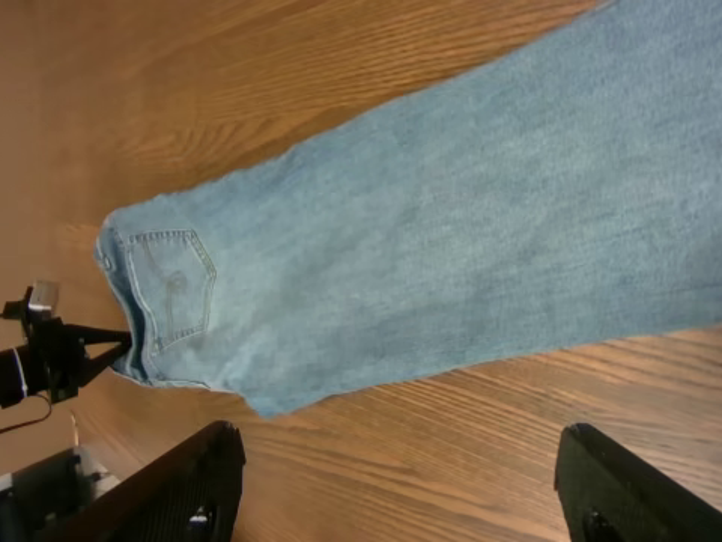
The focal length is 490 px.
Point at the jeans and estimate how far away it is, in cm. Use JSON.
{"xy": [618, 188], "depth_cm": 26.4}
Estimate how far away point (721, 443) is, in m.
0.246
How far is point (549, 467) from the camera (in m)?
0.309
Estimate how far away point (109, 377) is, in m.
0.796
